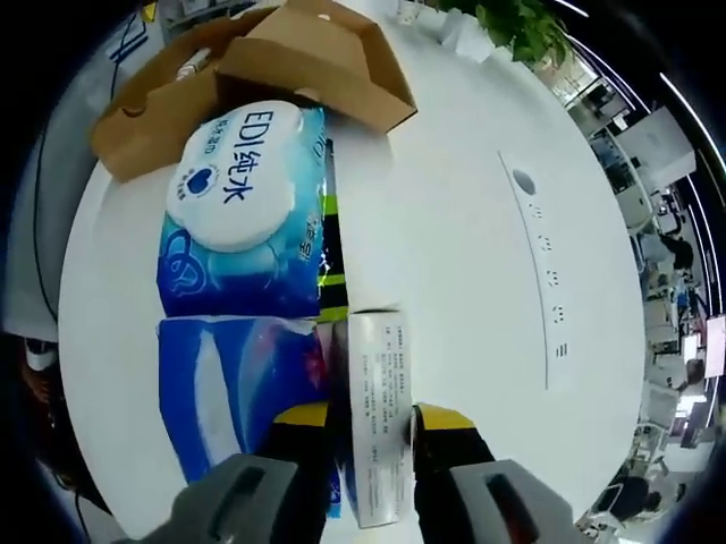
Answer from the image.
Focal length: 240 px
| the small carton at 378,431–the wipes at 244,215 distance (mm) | 106 |
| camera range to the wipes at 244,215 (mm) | 89 |
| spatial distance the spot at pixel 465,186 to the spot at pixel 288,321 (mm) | 206 |
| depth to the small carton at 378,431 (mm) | 83 |
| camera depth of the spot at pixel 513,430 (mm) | 175 |
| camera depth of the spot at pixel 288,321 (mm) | 106 |
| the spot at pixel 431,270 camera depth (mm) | 182 |
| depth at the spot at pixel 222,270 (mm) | 93 |
